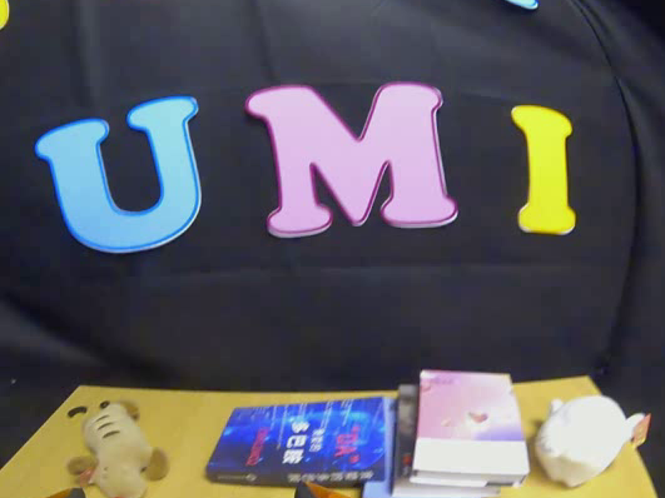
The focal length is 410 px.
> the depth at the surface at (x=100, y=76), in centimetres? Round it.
69
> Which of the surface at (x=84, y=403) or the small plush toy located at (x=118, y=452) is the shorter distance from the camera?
small plush toy located at (x=118, y=452)
